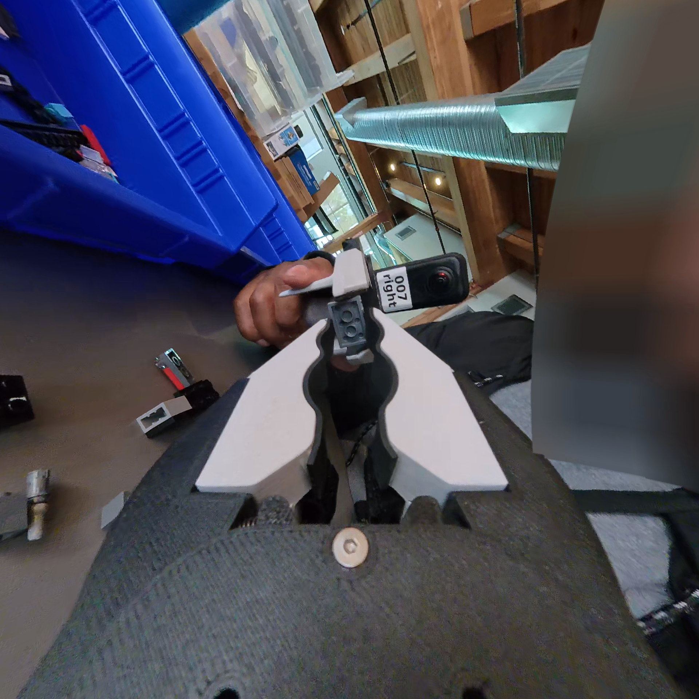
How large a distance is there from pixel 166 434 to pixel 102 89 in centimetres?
26.6

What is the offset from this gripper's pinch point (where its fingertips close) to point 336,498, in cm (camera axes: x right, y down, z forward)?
(-1.2, 15.7, 12.5)

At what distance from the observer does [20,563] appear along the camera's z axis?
0.082 metres

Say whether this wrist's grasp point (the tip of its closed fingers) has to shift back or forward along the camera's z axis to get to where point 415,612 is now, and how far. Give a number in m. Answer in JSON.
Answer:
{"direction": "back", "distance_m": 0.109}

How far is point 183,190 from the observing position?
0.748ft

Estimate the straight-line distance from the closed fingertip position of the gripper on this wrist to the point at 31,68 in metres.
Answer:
0.300

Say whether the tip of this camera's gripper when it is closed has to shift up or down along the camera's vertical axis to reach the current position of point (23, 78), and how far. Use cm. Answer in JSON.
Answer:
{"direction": "up", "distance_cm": 16.5}

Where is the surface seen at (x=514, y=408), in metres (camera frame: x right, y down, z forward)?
(0.171, 0.061, 0.304)

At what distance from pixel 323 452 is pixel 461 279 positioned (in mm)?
218

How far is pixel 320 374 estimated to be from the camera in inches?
4.15

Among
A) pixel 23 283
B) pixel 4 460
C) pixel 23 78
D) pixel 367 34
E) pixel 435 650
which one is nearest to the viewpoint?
pixel 435 650

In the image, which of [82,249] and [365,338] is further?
[82,249]

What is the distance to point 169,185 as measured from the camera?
22.8 centimetres

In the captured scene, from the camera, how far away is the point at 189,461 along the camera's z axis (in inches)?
2.71

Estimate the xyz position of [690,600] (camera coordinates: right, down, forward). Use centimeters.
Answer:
(18.6, 13.7, 16.0)

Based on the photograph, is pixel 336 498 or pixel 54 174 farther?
pixel 336 498

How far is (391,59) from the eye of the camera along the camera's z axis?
4.003 meters

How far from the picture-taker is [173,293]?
22.5 cm

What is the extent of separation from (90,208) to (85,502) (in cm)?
11.3

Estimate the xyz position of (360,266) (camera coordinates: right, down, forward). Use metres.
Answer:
(0.006, -0.047, 0.164)

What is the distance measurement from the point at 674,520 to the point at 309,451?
0.265 m

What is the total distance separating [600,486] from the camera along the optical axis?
22.0cm

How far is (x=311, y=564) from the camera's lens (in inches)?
1.90

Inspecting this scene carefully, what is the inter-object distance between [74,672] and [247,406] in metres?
0.052

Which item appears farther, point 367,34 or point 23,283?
point 367,34

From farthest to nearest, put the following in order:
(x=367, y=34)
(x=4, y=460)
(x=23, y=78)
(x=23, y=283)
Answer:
(x=367, y=34) > (x=23, y=78) > (x=23, y=283) > (x=4, y=460)

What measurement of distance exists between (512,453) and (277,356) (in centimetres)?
7.7
